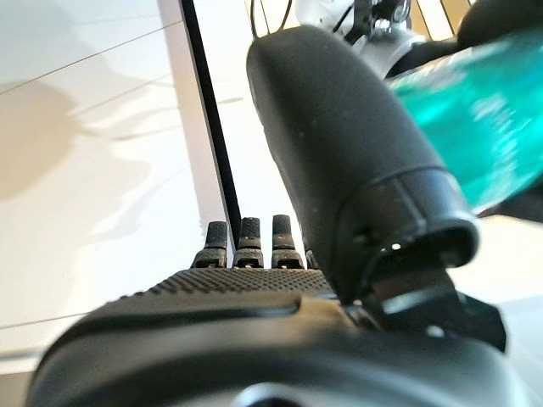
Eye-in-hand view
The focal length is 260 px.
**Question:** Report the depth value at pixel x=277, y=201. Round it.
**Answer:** 14 in

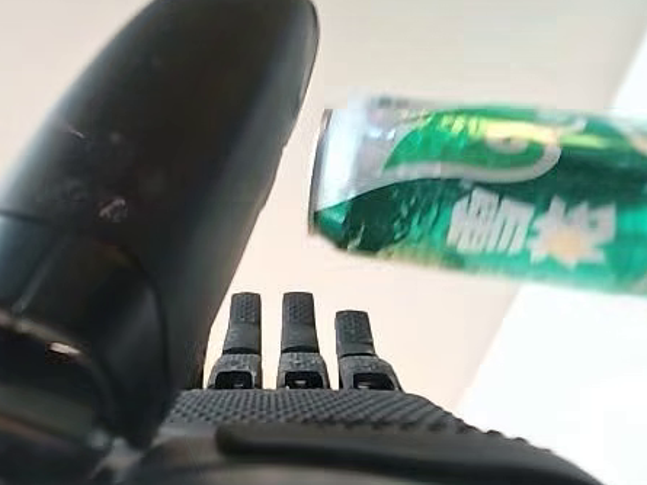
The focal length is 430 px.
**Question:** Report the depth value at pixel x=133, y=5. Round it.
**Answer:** 12 in

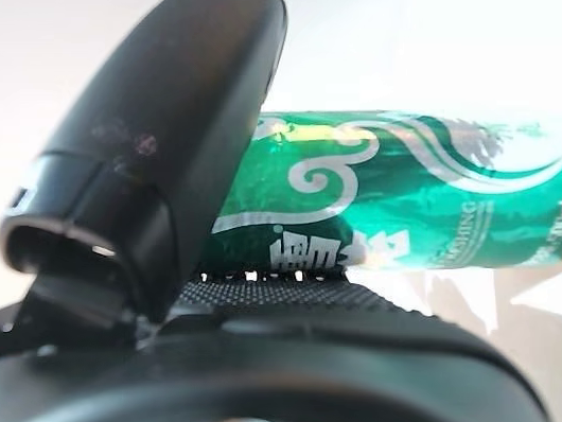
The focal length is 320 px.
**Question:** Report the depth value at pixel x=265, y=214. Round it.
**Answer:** 4 in

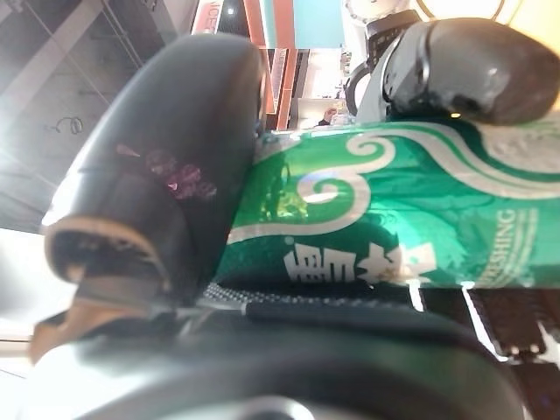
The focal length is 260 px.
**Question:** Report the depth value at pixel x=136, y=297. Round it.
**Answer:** 2 in

